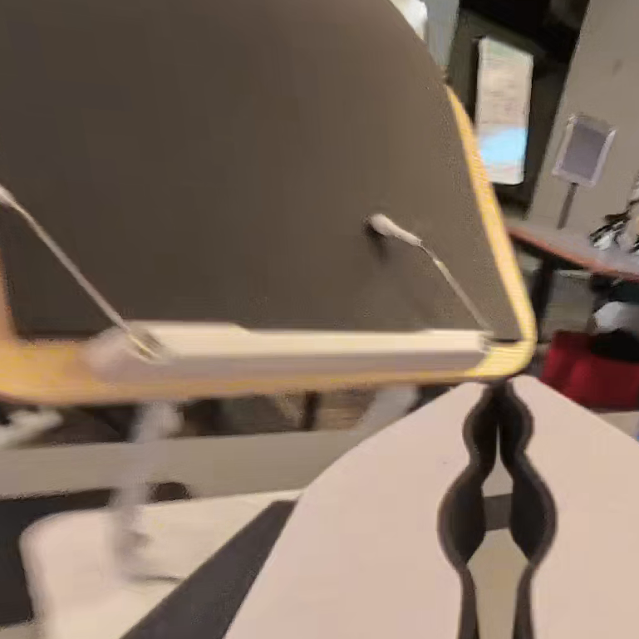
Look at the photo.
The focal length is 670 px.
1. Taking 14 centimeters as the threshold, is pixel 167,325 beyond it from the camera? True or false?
true
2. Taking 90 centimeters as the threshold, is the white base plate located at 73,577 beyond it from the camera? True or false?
false
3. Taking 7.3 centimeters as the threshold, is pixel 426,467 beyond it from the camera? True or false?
true
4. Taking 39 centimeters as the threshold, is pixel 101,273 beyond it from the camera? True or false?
false
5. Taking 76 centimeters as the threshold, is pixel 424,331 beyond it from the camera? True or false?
false
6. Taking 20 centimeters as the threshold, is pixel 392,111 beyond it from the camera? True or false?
true
